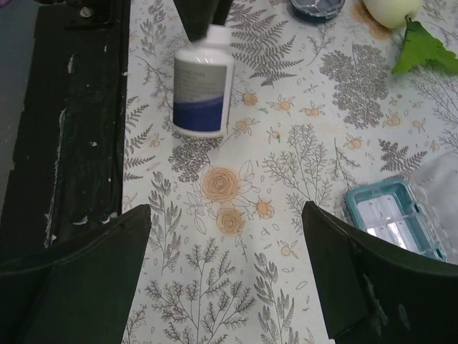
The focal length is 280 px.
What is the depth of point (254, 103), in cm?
34.6
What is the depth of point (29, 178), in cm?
31.7
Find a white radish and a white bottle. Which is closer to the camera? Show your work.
White radish: at (390, 13), depth ≈ 35.6 cm
White bottle: at (204, 64), depth ≈ 21.0 cm
Comparison: 21.0 < 35.6
Answer: white bottle
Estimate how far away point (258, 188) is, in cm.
30.7
